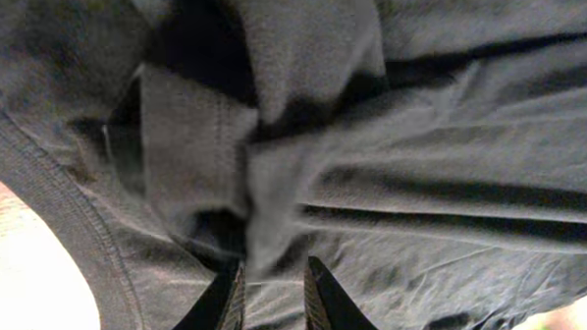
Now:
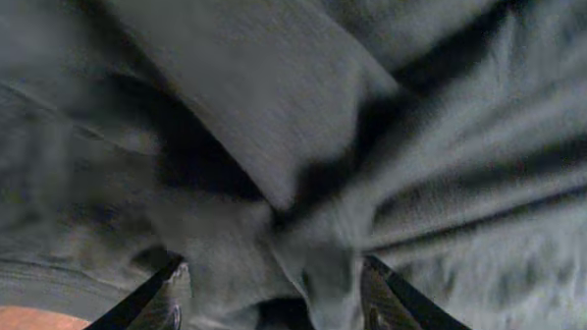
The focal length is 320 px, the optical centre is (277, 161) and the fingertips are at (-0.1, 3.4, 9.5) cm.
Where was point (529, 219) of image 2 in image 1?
[413, 232]
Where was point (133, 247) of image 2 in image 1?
[80, 108]
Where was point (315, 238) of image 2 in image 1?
[288, 161]
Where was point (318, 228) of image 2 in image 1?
[294, 153]
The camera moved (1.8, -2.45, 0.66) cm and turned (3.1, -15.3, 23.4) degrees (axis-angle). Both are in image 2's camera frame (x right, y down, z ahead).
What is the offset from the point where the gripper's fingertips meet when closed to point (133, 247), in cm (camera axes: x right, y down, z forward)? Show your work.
Same point in image 1: (80, 108)
Lens distortion: small
Without the rotation = (80, 108) rotated by (-3.1, 15.3, -23.4) degrees = (181, 187)
Parallax in y = 187 − 247 = -60 px
Pixels from centre = 187 − 161 = 26 px
Depth = (focal length × move down − pixels from centre × move ahead) ÷ parallax = (320 × (-2.45) − 26 × 0.66) ÷ (-60) = (-784 − 17.16) ÷ (-60) = -801.16 ÷ (-60) = 13.4 cm
Right of the camera = (x − centre x) × depth ÷ focal length = (133 − 277) × 13.4 ÷ 320 = -6.0 cm
Down from the camera = (y − centre y) × depth ÷ focal length = (247 − 161) × 13.4 ÷ 320 = 3.6 cm
Offset = (right, down, depth) − fingertips = (-6.0, 3.6, 13.4) − (-0.1, 3.4, 9.5) = (-5.9, 0.2, 3.9) cm
Between the fingers? no
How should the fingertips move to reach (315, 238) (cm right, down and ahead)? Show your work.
Same point in image 1: (288, 161)
Lens distortion: small
Without the rotation = (288, 161) rotated by (-3.1, 15.3, -23.4) degrees = (377, 156)
Parallax in y = 156 − 238 = -82 px
Pixels from centre = 156 − 161 = -5 px
Depth = (focal length × move down − pixels from centre × move ahead) ÷ parallax = (320 × (-2.45) − (-5) × 0.66) ÷ (-82) = (-784 − (-3.3)) ÷ (-82) = -780.7 ÷ (-82) = 9.5 cm
Right of the camera = (x − centre x) × depth ÷ focal length = (315 − 277) × 9.5 ÷ 320 = 1.1 cm
Down from the camera = (y − centre y) × depth ÷ focal length = (238 − 161) × 9.5 ÷ 320 = 2.3 cm
Offset = (right, down, depth) − fingertips = (1.1, 2.3, 9.5) − (-0.1, 3.4, 9.5) = (1.2, -1.1, 0.0) cm
Between the fingers? yes
